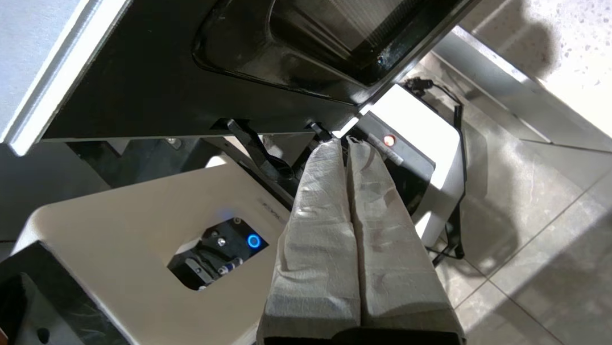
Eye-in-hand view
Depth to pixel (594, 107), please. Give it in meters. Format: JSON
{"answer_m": 0.266}
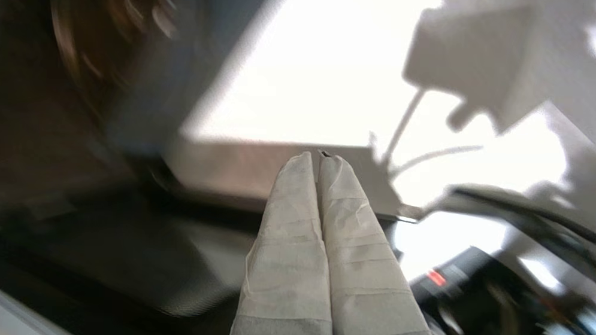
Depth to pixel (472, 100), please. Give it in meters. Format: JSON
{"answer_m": 0.330}
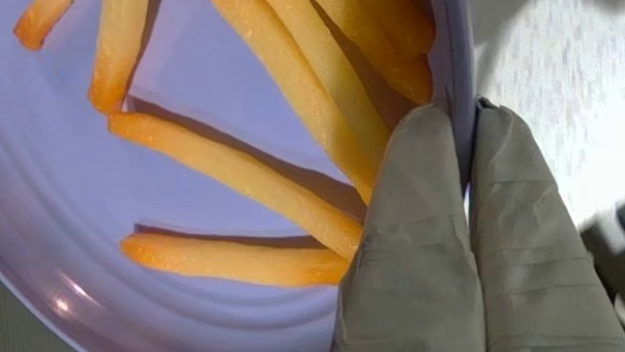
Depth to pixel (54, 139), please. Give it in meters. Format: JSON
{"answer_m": 0.212}
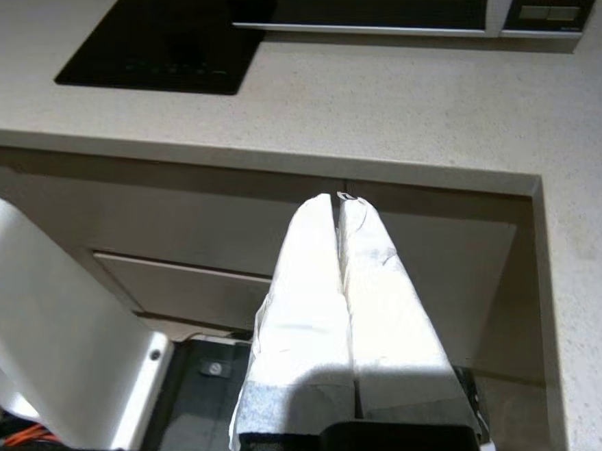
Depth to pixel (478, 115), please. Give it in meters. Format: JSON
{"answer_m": 0.557}
